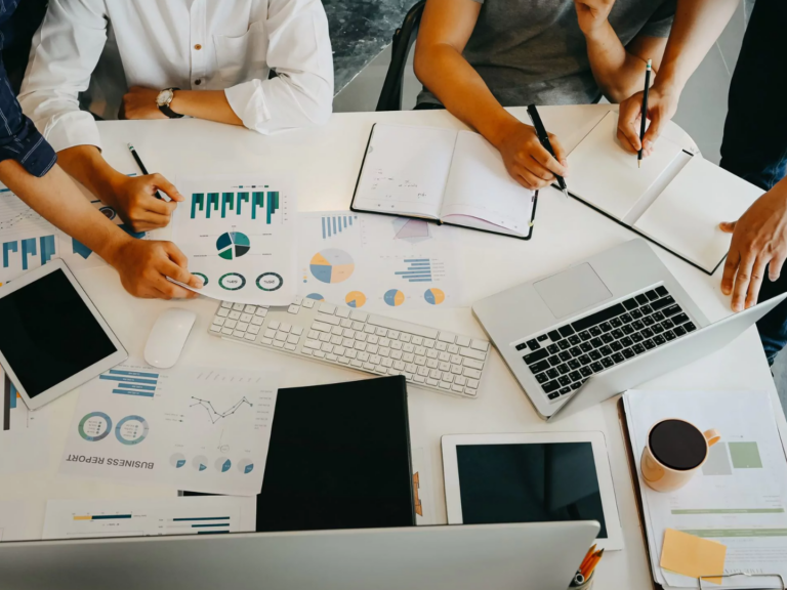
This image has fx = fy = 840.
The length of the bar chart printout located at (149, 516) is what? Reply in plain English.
Estimated 0.29 m.
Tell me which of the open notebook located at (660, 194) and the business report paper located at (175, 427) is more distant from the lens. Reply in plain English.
The open notebook.
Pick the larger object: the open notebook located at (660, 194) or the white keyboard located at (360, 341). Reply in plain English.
The white keyboard is bigger in reality.
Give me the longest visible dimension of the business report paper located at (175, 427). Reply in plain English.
That's around 0.29 m.
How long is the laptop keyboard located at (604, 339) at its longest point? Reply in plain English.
Maybe 0.25 m.
